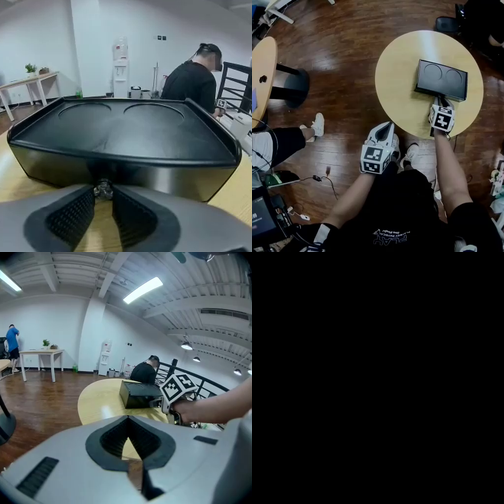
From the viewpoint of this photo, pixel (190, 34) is 7 ft away.
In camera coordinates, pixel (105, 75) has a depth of 8 ft.
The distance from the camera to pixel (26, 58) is 6 ft.
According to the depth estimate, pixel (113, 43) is 7 ft from the camera.
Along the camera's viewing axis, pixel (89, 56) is 7 ft out.
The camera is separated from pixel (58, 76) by 7 ft.
